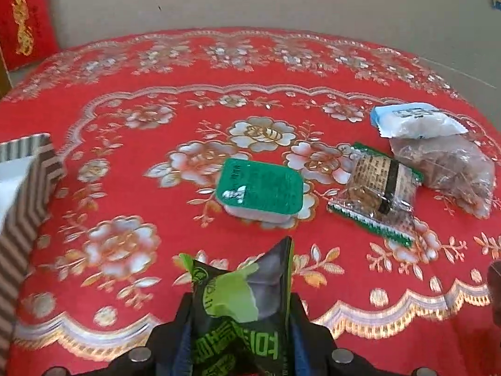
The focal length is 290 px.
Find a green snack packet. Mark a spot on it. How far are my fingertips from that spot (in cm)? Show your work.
Where the fingertips would meet: at (238, 304), depth ≈ 13.1 cm
Green snack packet: at (241, 308), depth ≈ 9.1 cm
Ahead = object depth − fingertip depth = 9.1 − 13.1 = -4.0 cm
Right of the fingertips ≈ 0.1 cm
Down from the fingertips ≈ -0.9 cm
Straight-line distance = √(ahead² + right² + down²) = √((-4.0)² + 0.1² + (-0.9)²) = 4.1 cm
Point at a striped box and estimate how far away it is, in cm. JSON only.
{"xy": [10, 249], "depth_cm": 12.9}
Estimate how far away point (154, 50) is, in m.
0.38
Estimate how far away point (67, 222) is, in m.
0.17
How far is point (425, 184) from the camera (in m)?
0.21
